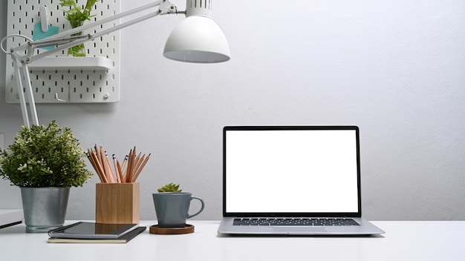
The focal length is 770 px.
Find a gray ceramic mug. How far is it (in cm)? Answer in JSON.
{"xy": [174, 208], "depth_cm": 163.3}
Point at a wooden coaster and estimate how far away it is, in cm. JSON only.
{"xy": [171, 230], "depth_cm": 161.5}
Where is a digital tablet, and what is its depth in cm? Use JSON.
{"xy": [92, 230], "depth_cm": 154.4}
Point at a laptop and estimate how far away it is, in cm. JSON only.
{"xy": [292, 181], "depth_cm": 180.2}
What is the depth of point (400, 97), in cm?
213.0
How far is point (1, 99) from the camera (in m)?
2.13
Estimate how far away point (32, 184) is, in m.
1.65
